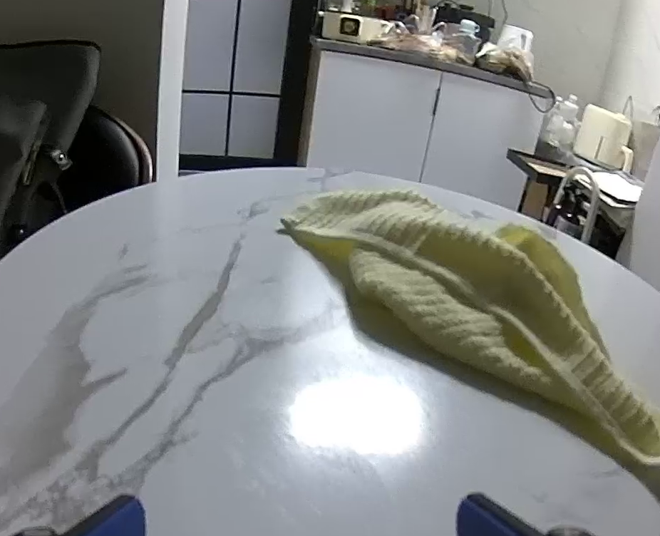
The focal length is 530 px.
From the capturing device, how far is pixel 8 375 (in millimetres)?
216

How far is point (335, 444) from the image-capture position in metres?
0.212

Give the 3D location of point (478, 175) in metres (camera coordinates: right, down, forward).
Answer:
(0.643, -0.419, 2.225)

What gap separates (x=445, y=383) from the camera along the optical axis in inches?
10.36

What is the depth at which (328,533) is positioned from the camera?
17.1 centimetres

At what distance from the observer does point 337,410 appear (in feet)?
0.762

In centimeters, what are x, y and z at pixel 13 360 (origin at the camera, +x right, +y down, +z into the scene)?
(-15.8, 4.0, 22.7)

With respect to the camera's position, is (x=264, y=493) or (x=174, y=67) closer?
(x=264, y=493)

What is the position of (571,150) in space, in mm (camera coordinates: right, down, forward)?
(1095, -579, 2208)

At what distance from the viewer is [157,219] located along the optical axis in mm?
396

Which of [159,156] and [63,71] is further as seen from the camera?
[159,156]

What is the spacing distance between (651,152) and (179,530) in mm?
2476

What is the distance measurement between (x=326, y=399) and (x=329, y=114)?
6.419ft

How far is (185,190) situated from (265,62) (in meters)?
2.205

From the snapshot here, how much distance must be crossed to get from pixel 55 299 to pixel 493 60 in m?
2.158

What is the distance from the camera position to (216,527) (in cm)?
16.6

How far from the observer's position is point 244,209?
434 millimetres

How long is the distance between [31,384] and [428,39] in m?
2.117

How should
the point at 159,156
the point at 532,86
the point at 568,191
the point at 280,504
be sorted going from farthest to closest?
the point at 532,86 > the point at 568,191 > the point at 159,156 > the point at 280,504

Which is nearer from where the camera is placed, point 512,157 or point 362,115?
point 512,157

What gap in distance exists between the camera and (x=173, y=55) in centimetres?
89.7

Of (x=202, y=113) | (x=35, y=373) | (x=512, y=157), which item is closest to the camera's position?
(x=35, y=373)

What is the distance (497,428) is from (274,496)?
11.7 cm
